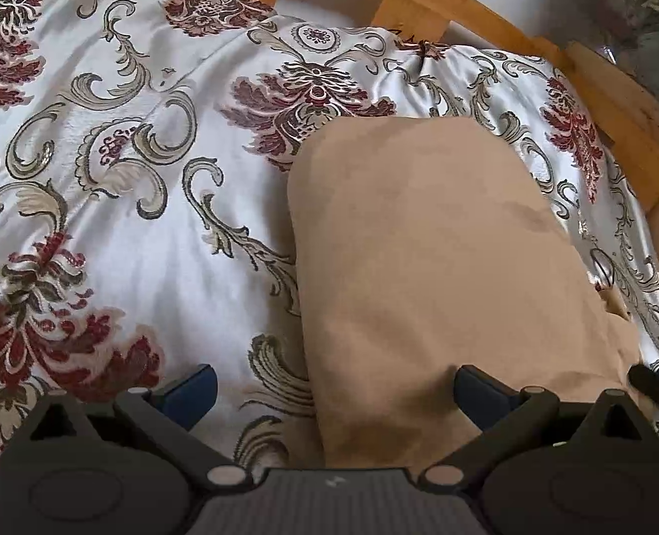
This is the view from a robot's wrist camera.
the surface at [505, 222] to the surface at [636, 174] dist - 0.482m.
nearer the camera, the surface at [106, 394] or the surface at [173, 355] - The surface at [106, 394].
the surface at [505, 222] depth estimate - 0.168m.
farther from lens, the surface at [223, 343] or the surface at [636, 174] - The surface at [636, 174].
